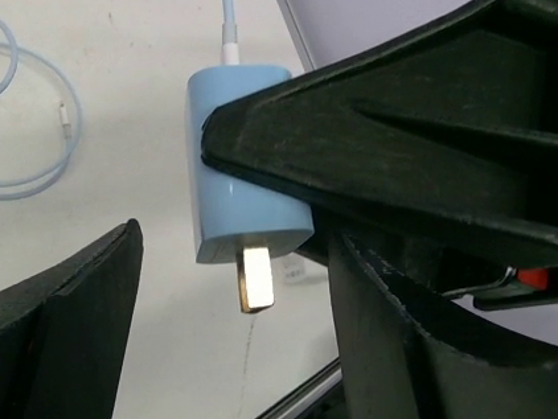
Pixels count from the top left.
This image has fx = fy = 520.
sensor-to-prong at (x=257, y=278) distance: 12.7 centimetres
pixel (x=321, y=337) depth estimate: 52.9 centimetres
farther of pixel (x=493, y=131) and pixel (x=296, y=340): Pixel (x=296, y=340)
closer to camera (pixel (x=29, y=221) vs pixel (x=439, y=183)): Pixel (x=439, y=183)
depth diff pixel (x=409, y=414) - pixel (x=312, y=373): -43.1 centimetres
